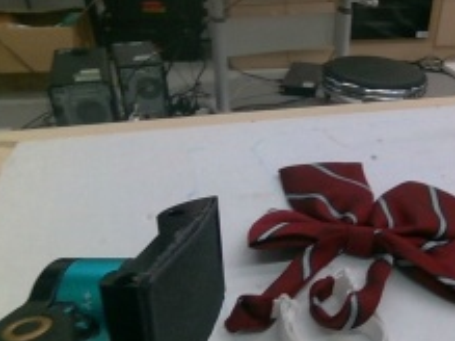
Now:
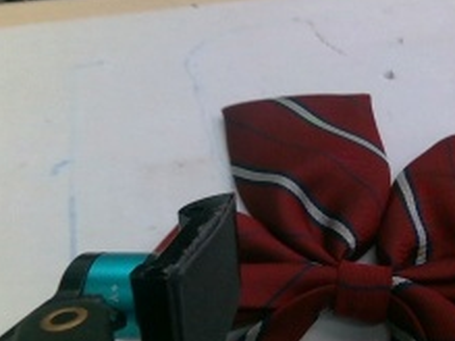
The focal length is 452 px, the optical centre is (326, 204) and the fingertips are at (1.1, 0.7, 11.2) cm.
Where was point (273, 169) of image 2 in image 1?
[311, 192]
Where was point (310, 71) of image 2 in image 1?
[326, 154]
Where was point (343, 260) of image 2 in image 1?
[350, 224]
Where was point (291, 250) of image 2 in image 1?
[322, 221]
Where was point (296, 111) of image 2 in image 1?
[320, 169]
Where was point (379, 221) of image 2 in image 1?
[369, 214]
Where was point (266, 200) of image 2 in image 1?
[308, 204]
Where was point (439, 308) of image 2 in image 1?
[400, 242]
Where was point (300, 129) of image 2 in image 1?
[324, 177]
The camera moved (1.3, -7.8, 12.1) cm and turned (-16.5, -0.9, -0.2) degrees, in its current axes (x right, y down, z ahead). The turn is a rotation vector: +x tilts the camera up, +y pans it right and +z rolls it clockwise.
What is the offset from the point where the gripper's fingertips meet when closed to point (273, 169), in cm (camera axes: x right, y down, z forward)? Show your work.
Match in image 1: (311, 192)
Lens distortion: small
With the camera's turn undone = (311, 192) rotated by (16.5, 0.9, 0.2) degrees = (318, 57)
Shift in y = 57 - 169 = -112 px
Pixels from centre = 57 - 204 = -147 px
Depth = (focal length * move down - pixels from centre * move ahead) / shift = (452 * (-7.8) - (-147) * 12.1) / (-112) = (-3525.6 - (-1778.7)) / (-112) = -1746.9 / (-112) = 15.6 cm
Right of the camera = (x - centre x) * depth / focal length = (273 - 326) * 15.6 / 452 = -1.8 cm
Down from the camera = (y - centre y) * depth / focal length = (169 - 204) * 15.6 / 452 = -1.2 cm
From the fingertips = (right, down, depth) - fingertips = (-1.8, -1.2, 15.6) - (1.1, 0.7, 11.2) = (-2.9, -1.9, 4.4) cm
If I closed now, would that point be between the fingertips? no
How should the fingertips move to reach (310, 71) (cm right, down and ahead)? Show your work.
Match in image 1: (326, 154)
Lens distortion: small
With the camera's turn undone = (326, 154) rotated by (16.5, 0.9, 0.2) degrees = (334, 14)
Shift in y = 14 - 71 = -57 px
Pixels from centre = 14 - 204 = -190 px
Depth = (focal length * move down - pixels from centre * move ahead) / shift = (452 * (-7.8) - (-190) * 12.1) / (-57) = (-3525.6 - (-2299)) / (-57) = -1226.6 / (-57) = 21.5 cm
Right of the camera = (x - centre x) * depth / focal length = (310 - 326) * 21.5 / 452 = -0.8 cm
Down from the camera = (y - centre y) * depth / focal length = (71 - 204) * 21.5 / 452 = -6.3 cm
From the fingertips = (right, down, depth) - fingertips = (-0.8, -6.3, 21.5) - (1.1, 0.7, 11.2) = (-1.9, -7.0, 10.3) cm
If I closed now, would that point be between the fingertips? no
